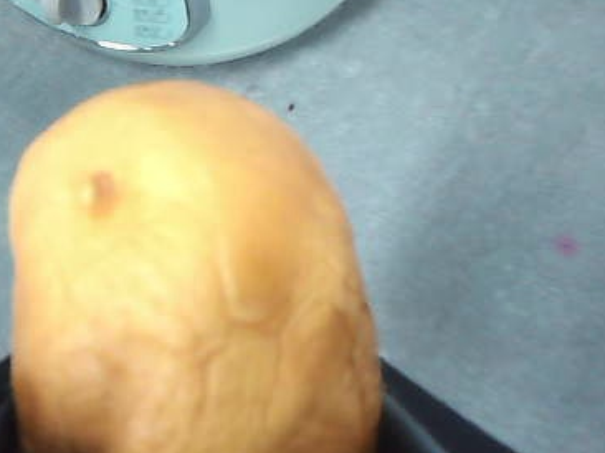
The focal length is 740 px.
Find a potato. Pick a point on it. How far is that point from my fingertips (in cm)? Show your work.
Where the fingertips would meet: pixel (212, 399), depth ≈ 12.3 cm
Potato: pixel (199, 371), depth ≈ 8.4 cm
Ahead = object depth - fingertip depth = 8.4 - 12.3 = -3.9 cm
Right of the fingertips ≈ -0.2 cm
Down from the fingertips ≈ -1.3 cm
Distance = sqrt(ahead^2 + right^2 + down^2) = sqrt((-3.9)^2 + (-0.2)^2 + (-1.3)^2) = 4.1 cm
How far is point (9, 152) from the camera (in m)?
0.407
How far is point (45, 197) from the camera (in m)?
0.097
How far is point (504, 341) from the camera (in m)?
0.372
